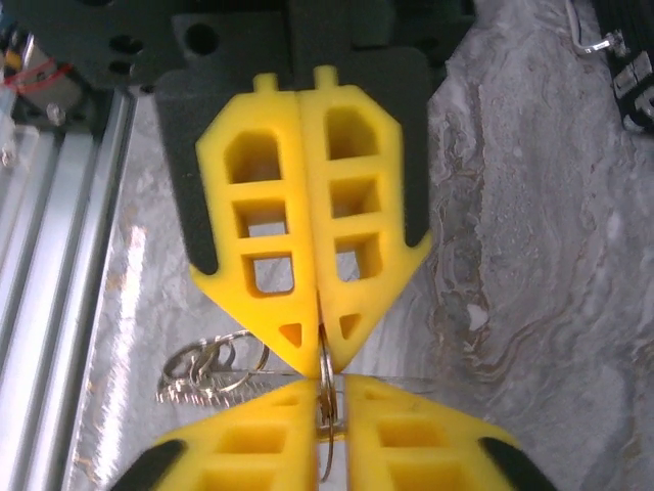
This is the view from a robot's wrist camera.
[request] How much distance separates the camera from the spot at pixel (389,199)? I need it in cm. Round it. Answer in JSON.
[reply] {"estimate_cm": 8}
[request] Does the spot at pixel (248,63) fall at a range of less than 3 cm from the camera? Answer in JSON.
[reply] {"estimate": false}
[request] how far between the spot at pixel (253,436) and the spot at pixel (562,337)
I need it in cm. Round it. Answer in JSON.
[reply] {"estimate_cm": 34}
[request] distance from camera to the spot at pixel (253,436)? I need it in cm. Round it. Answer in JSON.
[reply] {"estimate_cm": 7}
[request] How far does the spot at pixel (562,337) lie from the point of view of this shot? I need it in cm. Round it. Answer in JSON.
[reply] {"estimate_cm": 33}
